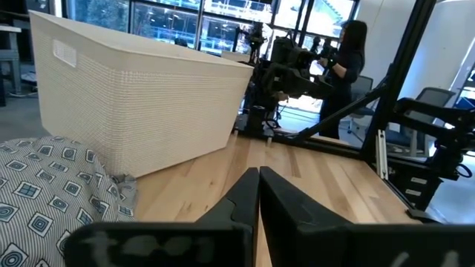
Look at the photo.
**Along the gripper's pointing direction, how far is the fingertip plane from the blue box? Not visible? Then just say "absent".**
absent

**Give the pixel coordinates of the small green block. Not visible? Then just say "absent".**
absent

